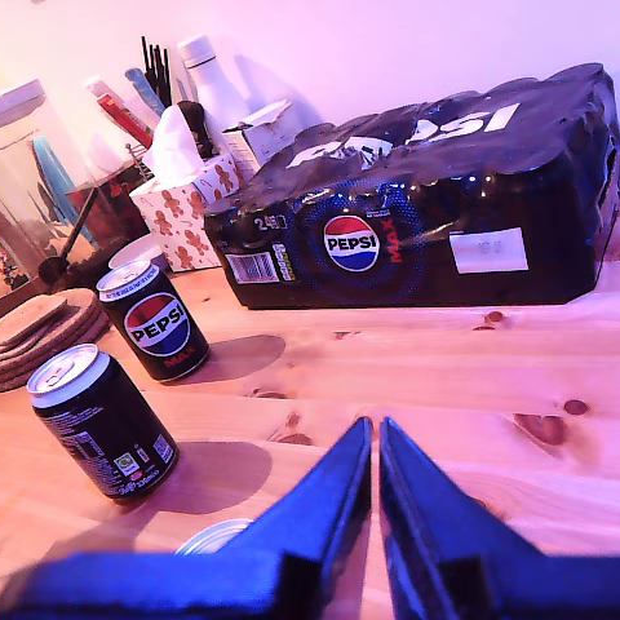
Input: The can at (145, 309) — how wide is it in reality, in m? Reply in plain English.
Output: It's about 0.063 m across.
Input: In the real world, how long is the can at (145, 309), in m? Reply in plain English.
Output: Probably 0.121 m.
Input: depth check: the tissue box at (171, 209) vs the can at (145, 309), which is farther
Reply in plain English.
Output: I think the tissue box.
